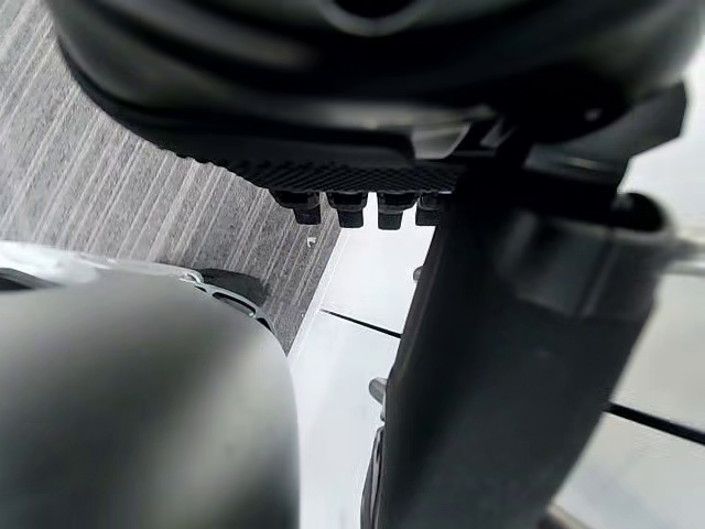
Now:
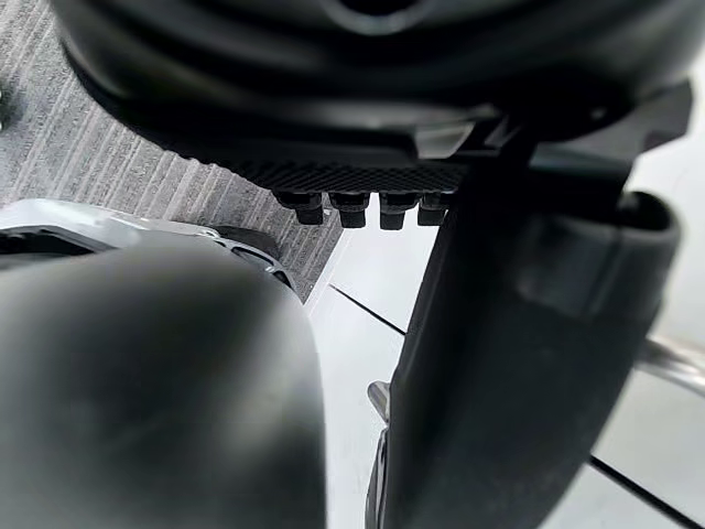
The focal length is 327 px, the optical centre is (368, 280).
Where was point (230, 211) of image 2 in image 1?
[215, 246]
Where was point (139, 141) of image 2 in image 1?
[122, 182]
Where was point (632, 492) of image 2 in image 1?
[666, 432]
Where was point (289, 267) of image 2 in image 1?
[278, 298]
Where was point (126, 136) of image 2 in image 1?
[107, 180]
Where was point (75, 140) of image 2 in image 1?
[55, 192]
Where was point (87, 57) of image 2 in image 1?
on the gripper
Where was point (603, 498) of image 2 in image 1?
[635, 445]
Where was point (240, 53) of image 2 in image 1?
on the gripper
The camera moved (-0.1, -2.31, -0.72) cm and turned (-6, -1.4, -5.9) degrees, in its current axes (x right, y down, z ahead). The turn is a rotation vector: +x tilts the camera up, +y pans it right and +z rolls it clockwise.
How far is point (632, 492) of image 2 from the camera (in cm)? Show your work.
Same point in image 1: (666, 432)
Lens distortion: small
Without the rotation = (666, 432) rotated by (6, 1.4, 5.9) degrees = (651, 424)
Disparity in y = 424 - 492 = -68 px
Pixels from centre = 424 - 280 = 144 px
Depth = (focal length · move down - pixels from centre · move ahead) / disparity = (327 · (-2.31) - 144 · (-0.72)) / (-68) = (-755.37 - (-103.68)) / (-68) = -651.69 / (-68) = 9.6 cm
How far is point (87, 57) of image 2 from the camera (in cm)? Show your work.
Same point in image 1: it moves with the camera, so can't triangulate
Estimated depth ≈ 4.7 cm
